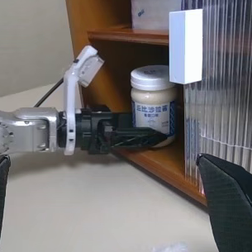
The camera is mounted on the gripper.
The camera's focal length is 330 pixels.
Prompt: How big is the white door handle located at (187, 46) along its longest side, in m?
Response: roughly 0.057 m

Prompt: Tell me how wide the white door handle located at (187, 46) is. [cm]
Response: roughly 2.7 cm

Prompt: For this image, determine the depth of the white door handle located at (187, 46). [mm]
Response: roughly 260 mm

